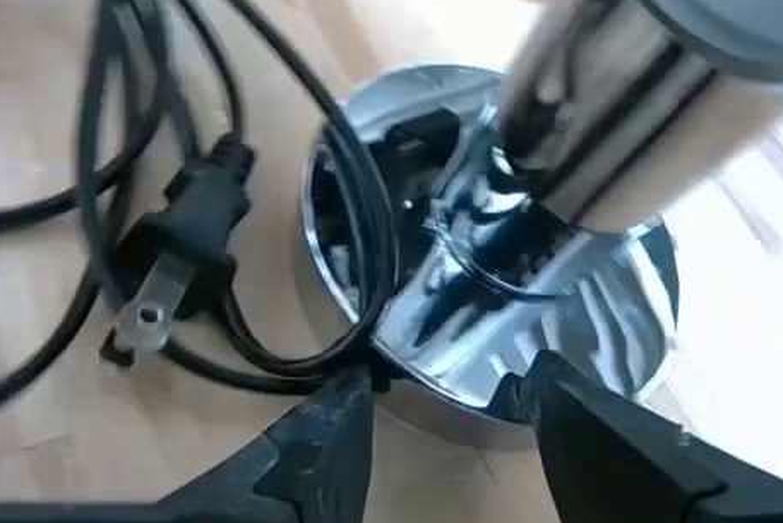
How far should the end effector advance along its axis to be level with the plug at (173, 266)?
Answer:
Approx. 0.006 m.
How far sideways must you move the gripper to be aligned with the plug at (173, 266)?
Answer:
0.055 m left.
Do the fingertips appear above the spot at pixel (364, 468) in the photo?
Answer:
Yes.
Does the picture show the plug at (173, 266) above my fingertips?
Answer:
Yes.
